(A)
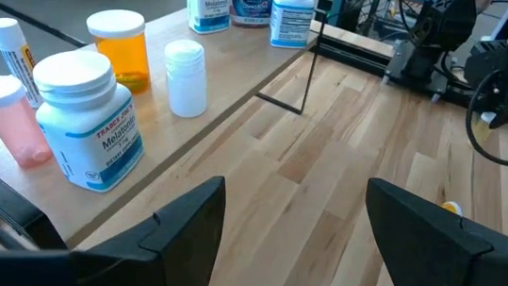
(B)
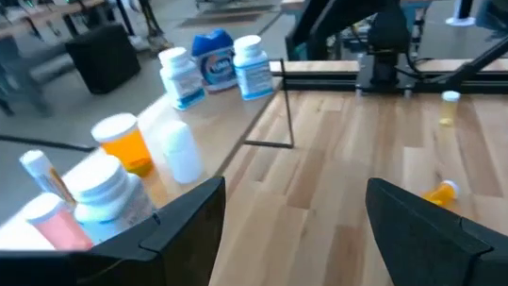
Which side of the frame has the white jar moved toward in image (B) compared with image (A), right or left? right
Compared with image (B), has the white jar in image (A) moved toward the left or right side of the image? left
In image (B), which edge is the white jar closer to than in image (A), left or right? right
